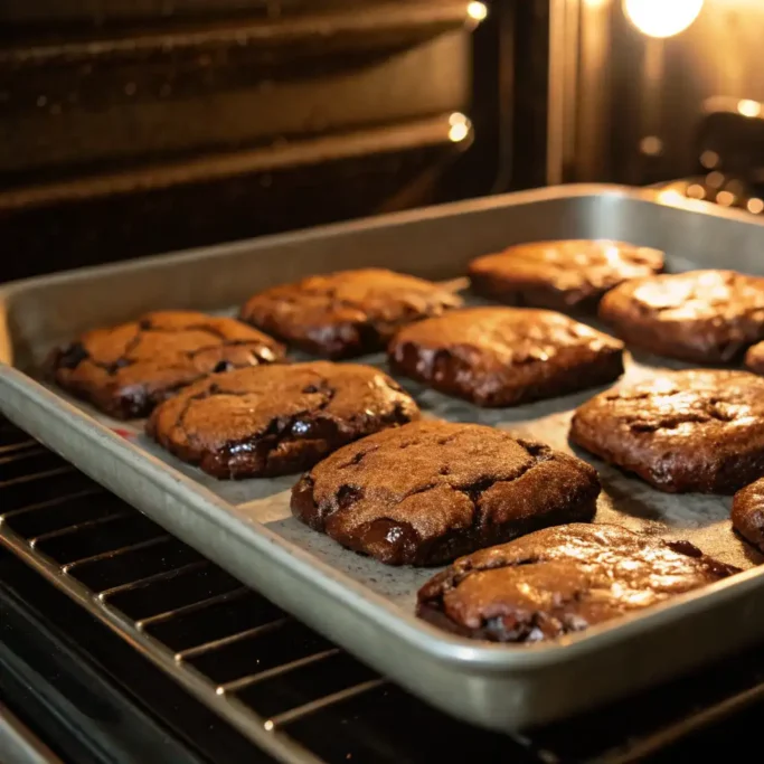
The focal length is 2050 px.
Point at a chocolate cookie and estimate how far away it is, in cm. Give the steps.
Location: (563, 583)
Endpoints: (418, 604), (736, 569)
Size in the image = √((736 - 418)² + (604 - 569)²) = 320 px
Actual size ≈ 8.2 cm
Depth = focal length · actual size / size in the image = 2050 · 8.2 / 320 = 52.5 cm
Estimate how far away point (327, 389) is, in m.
0.67
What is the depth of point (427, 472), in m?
0.60
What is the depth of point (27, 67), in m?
0.69
